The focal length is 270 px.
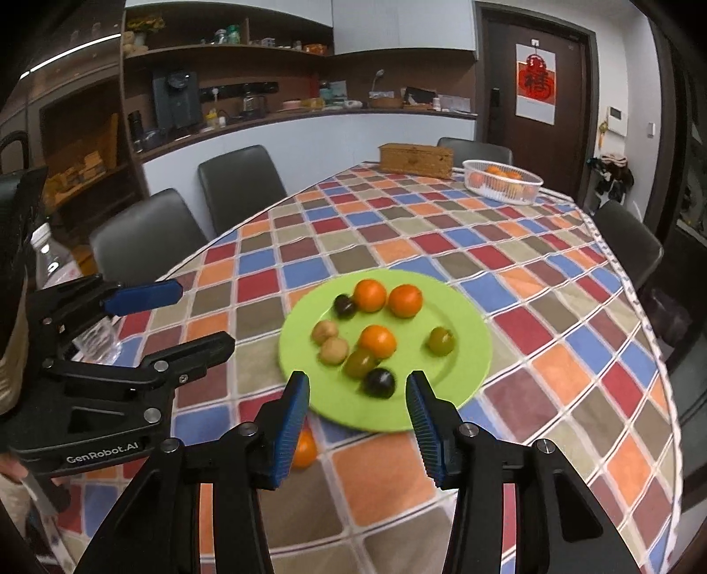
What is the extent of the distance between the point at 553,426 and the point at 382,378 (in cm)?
17.9

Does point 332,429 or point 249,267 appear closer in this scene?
point 332,429

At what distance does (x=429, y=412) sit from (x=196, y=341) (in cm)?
11.2

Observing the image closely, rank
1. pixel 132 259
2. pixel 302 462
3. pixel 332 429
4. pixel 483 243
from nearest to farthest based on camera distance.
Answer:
pixel 302 462 → pixel 332 429 → pixel 483 243 → pixel 132 259

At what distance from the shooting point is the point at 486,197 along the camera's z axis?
26.64 inches

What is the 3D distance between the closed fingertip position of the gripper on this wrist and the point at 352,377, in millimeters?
122

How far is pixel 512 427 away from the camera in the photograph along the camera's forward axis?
7.95 inches

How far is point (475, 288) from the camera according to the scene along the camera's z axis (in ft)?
1.17

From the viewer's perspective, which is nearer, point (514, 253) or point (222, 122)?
point (514, 253)

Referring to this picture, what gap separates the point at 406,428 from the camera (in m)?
0.20

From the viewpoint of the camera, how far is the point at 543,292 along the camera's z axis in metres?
0.34

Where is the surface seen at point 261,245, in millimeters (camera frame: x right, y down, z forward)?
(-184, -112, 488)

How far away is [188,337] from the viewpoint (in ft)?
1.01

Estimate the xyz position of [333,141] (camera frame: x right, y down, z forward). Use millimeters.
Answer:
(-162, -1085, 1586)

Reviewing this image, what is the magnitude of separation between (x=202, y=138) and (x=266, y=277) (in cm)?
88.3

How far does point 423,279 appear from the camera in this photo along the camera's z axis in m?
0.35

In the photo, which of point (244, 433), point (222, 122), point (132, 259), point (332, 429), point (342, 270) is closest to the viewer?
point (244, 433)

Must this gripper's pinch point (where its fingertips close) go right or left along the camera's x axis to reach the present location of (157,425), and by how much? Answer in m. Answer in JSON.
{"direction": "left", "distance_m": 0.077}

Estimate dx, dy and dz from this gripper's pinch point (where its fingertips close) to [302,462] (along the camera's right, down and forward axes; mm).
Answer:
(-43, 83, 49)

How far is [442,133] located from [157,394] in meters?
2.00

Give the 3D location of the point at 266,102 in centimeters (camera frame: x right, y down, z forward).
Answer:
(-57.6, -127.6, 130.0)

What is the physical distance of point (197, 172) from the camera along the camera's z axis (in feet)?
2.80

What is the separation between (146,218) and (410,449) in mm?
921

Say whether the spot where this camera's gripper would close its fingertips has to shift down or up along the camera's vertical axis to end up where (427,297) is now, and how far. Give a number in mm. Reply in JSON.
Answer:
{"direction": "up", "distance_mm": 45}

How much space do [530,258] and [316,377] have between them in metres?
0.42

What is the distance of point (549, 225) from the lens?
1.773 ft

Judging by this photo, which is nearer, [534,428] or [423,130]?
[534,428]
